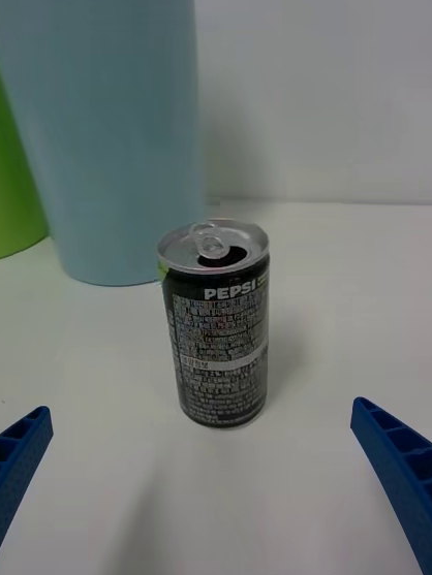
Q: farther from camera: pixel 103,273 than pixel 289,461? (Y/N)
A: Y
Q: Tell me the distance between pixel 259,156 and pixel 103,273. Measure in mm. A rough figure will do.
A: 245
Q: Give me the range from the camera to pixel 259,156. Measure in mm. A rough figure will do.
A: 485
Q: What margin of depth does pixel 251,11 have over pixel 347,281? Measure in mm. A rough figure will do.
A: 69
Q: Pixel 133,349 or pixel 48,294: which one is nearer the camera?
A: pixel 133,349
